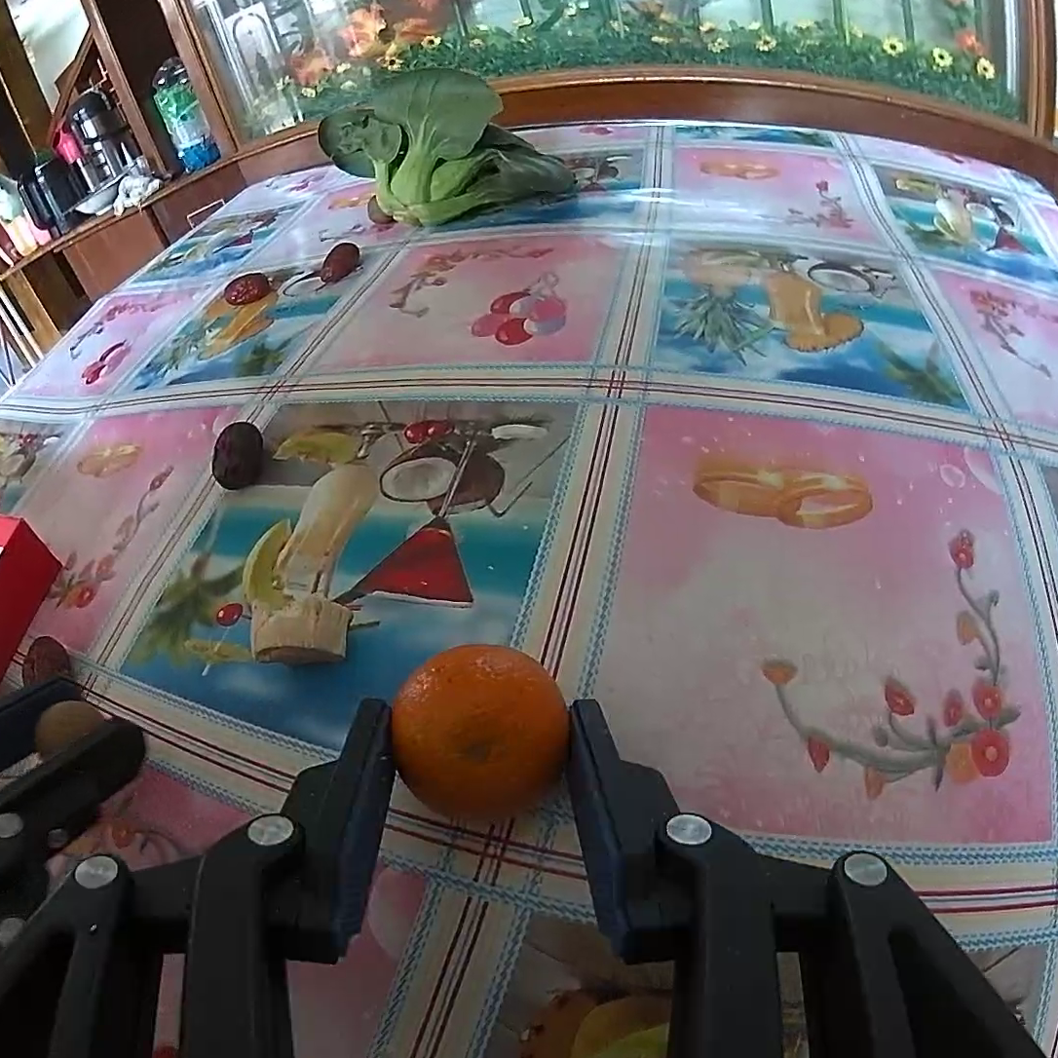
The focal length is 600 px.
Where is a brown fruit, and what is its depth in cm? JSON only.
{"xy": [240, 449], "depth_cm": 20.2}
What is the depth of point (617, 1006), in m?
0.090
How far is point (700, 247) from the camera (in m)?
0.252
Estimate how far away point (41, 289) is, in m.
1.470
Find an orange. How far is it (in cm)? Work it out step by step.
Position in the image: (477, 727)
Opposite edges: (392, 733), (568, 733)
Size in the image = 568 - 392 = 176 px
Actual size: about 3.3 cm
Depth = focal length * actual size / size in the image = 600 * 3.3 / 176 = 11.2 cm
